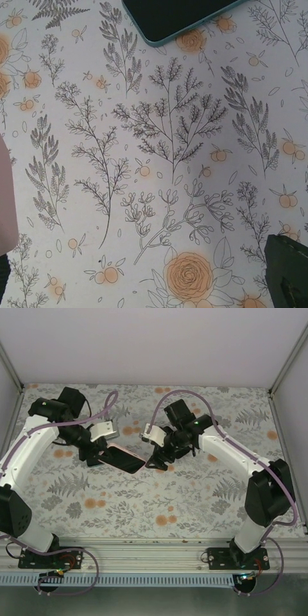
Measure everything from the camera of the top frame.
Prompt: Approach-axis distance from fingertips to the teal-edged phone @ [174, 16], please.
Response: 23.4 cm along the approach axis.

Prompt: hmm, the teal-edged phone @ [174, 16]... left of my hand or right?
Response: Hmm, right.

